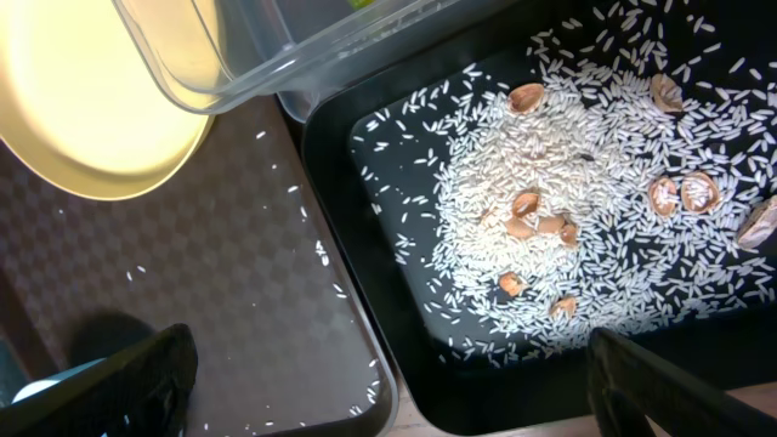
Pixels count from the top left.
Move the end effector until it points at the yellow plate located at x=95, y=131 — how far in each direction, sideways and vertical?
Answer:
Left 7.6 in / up 0.6 in
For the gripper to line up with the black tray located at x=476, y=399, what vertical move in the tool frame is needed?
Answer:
Down 4.6 in
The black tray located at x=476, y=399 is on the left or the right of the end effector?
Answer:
Right
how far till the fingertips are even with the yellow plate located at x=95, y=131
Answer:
7.3 in
